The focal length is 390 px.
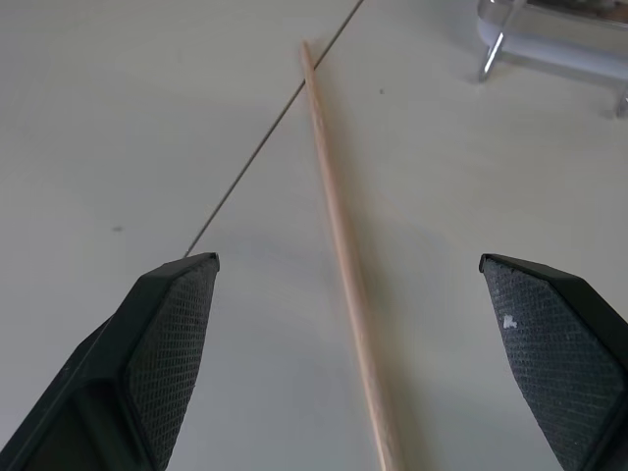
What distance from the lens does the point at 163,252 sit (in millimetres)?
157

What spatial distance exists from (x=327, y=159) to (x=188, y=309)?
9.9 cm

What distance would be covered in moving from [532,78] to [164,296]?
166 mm

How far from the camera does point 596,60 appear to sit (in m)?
0.153

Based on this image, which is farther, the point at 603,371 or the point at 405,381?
the point at 405,381

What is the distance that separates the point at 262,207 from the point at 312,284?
1.51 inches

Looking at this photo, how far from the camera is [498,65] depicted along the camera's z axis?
162mm

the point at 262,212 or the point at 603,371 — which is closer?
the point at 603,371

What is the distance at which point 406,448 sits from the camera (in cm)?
12.4

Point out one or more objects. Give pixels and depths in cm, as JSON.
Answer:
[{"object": "pale tan wooden chopstick", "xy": [342, 255], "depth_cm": 14.6}]

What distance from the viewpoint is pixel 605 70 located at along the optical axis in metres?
0.155

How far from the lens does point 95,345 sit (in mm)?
62

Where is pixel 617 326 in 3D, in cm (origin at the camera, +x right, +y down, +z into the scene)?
(5.1, 1.5, 6.5)

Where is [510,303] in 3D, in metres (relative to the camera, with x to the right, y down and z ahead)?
(0.046, 0.015, 0.089)

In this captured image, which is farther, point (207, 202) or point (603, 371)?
point (207, 202)

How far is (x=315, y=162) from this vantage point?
0.160 m

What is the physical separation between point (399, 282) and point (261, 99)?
101 millimetres

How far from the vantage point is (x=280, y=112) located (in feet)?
0.560
